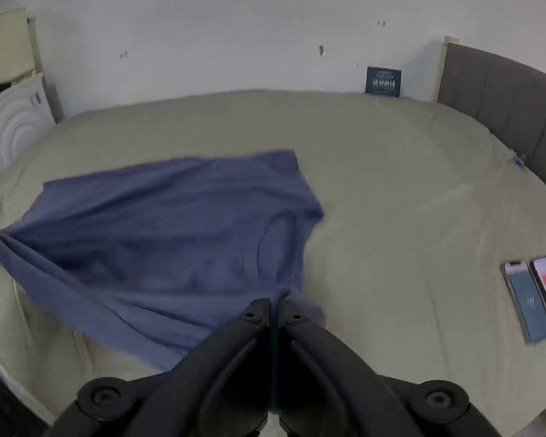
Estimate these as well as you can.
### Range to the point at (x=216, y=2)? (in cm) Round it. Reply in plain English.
The point at (x=216, y=2) sits 73 cm from the camera.

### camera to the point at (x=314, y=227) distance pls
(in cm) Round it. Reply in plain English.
Measured from the camera, the point at (x=314, y=227) is 33 cm away.

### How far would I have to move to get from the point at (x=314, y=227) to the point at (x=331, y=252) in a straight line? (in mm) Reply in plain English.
The actual distance between the point at (x=314, y=227) and the point at (x=331, y=252) is close to 47 mm.

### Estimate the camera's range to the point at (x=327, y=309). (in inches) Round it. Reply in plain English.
The distance from the camera to the point at (x=327, y=309) is 10 in.

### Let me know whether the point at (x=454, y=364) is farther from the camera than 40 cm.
no

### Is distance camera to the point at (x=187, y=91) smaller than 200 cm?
yes

